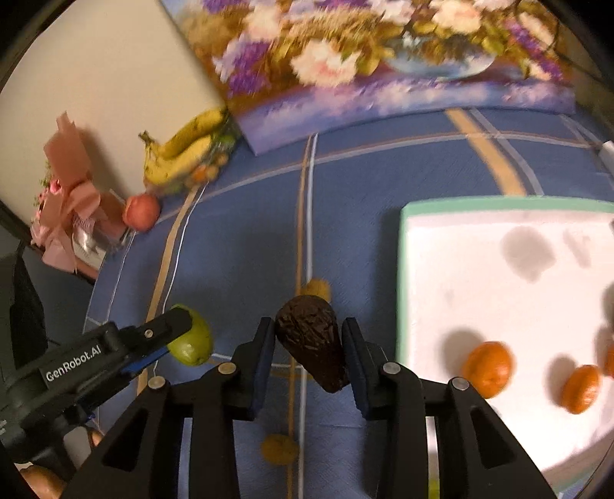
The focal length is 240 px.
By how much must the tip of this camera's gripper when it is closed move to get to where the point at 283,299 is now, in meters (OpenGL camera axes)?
(-0.020, 0.007, -0.065)

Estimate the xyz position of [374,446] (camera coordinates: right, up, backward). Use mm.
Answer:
(45, -119, -115)

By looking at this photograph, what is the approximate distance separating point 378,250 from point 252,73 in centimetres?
27.6

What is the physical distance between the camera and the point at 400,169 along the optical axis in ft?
0.669

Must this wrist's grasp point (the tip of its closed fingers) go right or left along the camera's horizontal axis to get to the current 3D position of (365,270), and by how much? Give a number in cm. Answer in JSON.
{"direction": "right", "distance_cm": 4.4}

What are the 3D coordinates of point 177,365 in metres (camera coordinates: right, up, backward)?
(-0.138, -0.108, -0.209)

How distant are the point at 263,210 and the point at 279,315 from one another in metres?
0.166

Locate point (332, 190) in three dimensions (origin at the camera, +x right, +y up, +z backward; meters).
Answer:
(0.026, 0.073, -0.226)

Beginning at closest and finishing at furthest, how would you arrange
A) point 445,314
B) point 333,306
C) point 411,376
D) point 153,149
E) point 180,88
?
1. point 411,376
2. point 445,314
3. point 333,306
4. point 180,88
5. point 153,149

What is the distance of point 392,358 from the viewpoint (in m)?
0.141

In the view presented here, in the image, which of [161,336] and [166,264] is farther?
[166,264]

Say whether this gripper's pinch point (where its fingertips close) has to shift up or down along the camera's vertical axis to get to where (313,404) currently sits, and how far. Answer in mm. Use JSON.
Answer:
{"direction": "down", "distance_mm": 63}

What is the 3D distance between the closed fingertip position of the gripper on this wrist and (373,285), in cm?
6.6

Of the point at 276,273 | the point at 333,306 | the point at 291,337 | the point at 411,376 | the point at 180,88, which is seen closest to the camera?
the point at 411,376

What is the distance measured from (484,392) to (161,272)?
37.6cm

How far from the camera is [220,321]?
211mm

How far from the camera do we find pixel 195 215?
1.055ft

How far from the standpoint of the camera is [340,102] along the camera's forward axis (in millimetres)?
252

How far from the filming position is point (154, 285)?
0.958 ft

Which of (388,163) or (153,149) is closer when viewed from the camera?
(388,163)

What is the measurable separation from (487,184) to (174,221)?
43.1cm

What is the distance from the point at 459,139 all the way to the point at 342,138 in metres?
0.143

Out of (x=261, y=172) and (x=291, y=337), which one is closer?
(x=291, y=337)

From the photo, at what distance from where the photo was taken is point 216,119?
0.287 meters

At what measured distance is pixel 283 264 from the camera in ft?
0.689

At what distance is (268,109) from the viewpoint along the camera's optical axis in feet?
0.888

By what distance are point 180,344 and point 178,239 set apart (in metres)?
0.222
